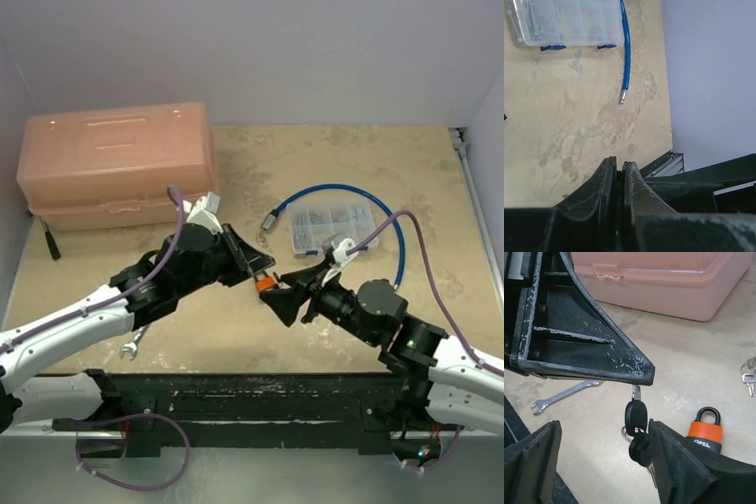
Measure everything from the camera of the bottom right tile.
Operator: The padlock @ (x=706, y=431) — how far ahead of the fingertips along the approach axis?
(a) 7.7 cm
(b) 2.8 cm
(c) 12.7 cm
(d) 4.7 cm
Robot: a
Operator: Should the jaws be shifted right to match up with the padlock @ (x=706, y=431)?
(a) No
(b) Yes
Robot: b
